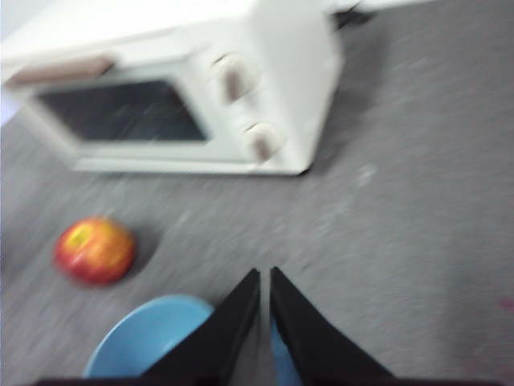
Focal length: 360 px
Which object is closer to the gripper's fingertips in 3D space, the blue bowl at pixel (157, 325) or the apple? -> The blue bowl
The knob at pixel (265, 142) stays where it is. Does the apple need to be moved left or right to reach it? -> Right
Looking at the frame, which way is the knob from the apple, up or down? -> Up
